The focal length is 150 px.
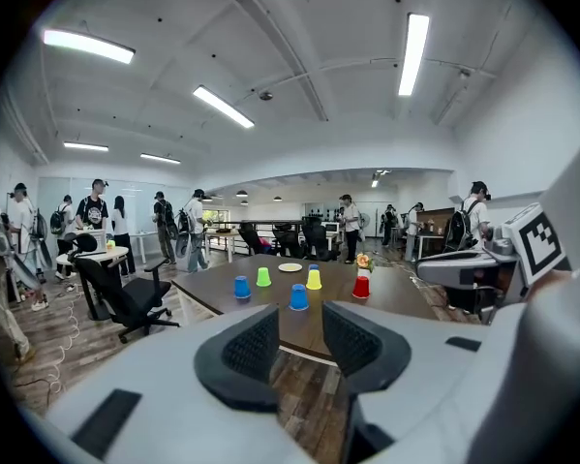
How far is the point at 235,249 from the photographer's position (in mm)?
4413

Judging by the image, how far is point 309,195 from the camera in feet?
17.25

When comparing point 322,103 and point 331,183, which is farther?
point 331,183

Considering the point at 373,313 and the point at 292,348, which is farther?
the point at 292,348

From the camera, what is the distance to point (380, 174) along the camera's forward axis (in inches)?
171.80

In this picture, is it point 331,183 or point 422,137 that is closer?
point 422,137

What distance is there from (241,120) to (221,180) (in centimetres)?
258.8

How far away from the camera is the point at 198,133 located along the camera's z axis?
330.0 cm

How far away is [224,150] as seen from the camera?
13.547 feet

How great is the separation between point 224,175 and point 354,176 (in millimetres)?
4399

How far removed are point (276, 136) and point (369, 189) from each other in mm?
3765

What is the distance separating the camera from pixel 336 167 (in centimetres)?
280.2

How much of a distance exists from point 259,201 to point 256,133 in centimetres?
257.7

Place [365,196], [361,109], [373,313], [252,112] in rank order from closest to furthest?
[373,313] < [361,109] < [252,112] < [365,196]

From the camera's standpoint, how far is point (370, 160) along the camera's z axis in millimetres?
2480

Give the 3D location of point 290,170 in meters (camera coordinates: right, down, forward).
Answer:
(-0.009, -1.461, 3.278)

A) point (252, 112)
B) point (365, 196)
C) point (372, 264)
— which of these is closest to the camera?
point (372, 264)

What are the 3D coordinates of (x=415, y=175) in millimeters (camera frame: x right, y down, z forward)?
(4011, -1800, 3577)

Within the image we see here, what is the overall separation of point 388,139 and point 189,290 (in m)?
3.62

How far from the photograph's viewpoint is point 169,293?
174.1cm

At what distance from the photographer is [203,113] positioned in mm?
2583

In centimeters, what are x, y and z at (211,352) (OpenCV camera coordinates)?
(-3.6, 5.4, 5.1)

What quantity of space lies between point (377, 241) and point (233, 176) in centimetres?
548.5
